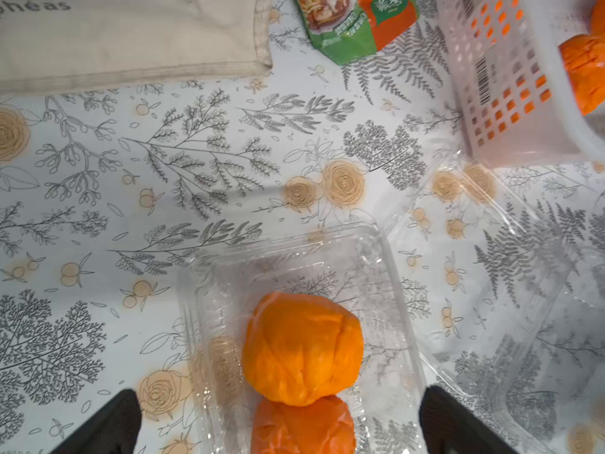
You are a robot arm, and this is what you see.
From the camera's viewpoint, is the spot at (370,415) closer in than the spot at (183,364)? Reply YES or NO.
NO
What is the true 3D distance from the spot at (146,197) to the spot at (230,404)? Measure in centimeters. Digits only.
15.3
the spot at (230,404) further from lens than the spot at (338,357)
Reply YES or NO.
YES
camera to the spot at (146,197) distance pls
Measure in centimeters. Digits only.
20.8
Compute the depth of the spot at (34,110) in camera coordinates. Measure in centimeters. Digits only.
19.5
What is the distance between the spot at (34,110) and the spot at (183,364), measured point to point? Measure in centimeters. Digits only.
20.2
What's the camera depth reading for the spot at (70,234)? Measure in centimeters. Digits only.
18.7
